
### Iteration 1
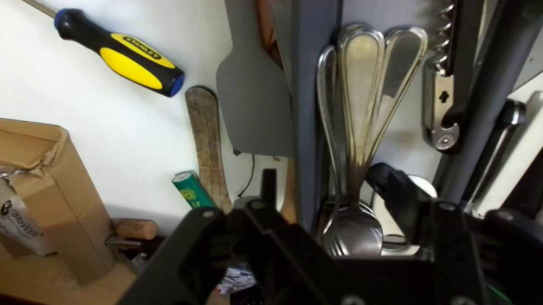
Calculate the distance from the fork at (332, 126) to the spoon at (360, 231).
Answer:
9.5cm
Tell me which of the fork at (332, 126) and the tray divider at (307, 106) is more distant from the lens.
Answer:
the fork
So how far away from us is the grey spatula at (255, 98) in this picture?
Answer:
22.7cm

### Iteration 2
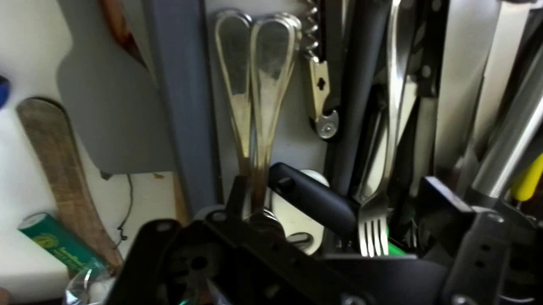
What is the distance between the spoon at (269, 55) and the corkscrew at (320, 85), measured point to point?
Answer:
3.7cm
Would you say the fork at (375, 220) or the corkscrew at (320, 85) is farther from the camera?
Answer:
the fork
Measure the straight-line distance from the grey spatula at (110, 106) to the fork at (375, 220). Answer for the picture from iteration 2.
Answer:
20.1cm

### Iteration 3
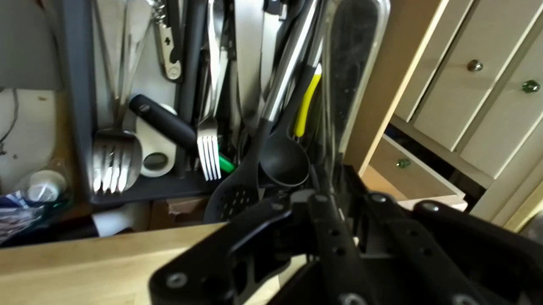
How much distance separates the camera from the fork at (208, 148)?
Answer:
38.9cm
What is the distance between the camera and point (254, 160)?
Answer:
41.8cm
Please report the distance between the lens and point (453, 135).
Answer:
87.9cm

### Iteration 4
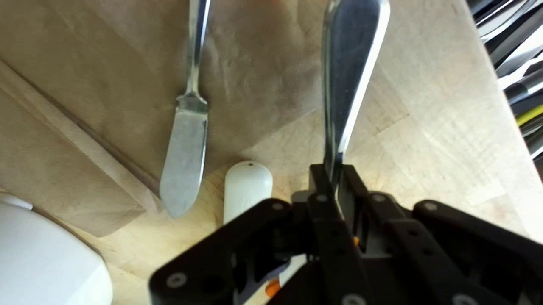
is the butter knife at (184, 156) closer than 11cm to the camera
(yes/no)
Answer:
no
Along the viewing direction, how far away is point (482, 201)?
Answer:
22.0cm
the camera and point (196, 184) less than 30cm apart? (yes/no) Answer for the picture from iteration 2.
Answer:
yes
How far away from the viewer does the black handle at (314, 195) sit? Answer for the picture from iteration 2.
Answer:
22.7cm
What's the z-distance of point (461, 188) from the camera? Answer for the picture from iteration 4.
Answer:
21.2cm
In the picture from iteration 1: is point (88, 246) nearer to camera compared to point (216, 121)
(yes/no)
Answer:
no
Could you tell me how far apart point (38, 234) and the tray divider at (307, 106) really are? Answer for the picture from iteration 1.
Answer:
38.7cm
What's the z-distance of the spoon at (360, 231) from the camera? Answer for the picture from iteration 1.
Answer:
25.9cm
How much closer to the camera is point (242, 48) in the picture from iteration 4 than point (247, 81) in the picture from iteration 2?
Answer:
3.7cm
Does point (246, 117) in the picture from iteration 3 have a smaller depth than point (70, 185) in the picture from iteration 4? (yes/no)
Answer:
no
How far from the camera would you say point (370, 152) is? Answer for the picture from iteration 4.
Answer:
19.0cm
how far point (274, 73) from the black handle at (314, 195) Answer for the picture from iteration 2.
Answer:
9.3cm
